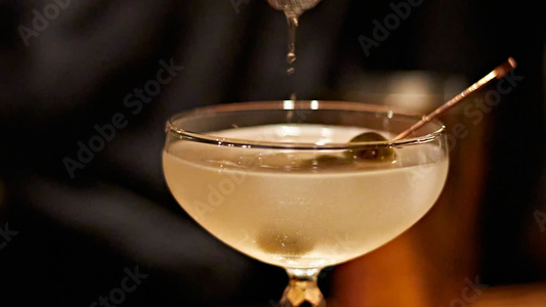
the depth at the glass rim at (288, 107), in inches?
~22.2 in
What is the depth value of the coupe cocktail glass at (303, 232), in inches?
~19.6 in
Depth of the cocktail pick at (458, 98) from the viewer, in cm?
~51.6 cm
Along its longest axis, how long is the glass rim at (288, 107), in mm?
~98 mm
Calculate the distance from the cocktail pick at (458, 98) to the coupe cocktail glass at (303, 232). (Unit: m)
~0.070 m
